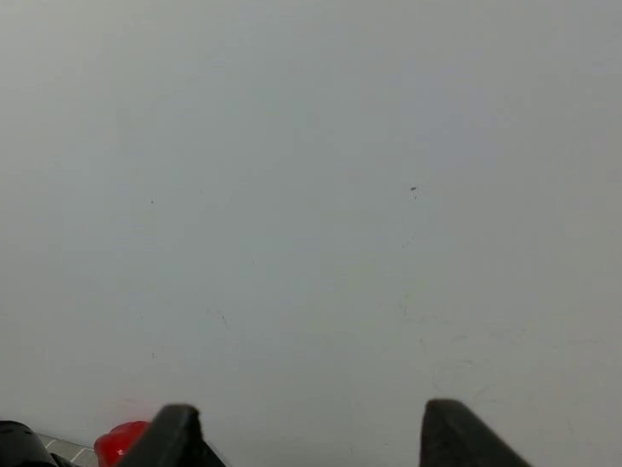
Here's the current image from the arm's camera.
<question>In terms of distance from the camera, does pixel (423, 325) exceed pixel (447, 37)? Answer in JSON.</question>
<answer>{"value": true}</answer>
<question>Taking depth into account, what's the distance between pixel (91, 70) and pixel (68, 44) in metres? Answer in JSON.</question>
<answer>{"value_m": 0.030}</answer>
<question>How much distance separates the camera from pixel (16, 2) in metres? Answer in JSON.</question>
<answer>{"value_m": 0.696}</answer>
